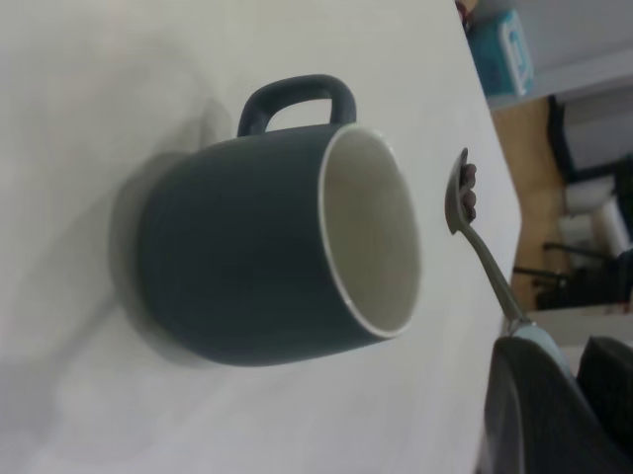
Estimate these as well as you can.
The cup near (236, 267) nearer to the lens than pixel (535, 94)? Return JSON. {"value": true}
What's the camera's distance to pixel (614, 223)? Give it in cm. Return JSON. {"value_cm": 380.3}
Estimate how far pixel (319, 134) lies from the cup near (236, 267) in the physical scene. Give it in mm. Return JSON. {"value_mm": 53}
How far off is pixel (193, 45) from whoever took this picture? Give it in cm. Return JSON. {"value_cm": 28.2}
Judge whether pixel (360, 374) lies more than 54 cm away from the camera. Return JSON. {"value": false}
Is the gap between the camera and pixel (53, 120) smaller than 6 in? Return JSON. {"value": false}
